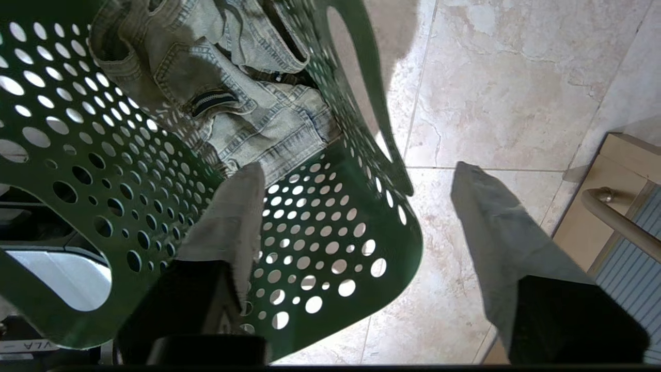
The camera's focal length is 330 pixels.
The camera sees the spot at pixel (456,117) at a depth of 23 inches.
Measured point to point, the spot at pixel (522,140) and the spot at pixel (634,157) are 7 inches apart.
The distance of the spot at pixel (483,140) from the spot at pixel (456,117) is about 3 inches.
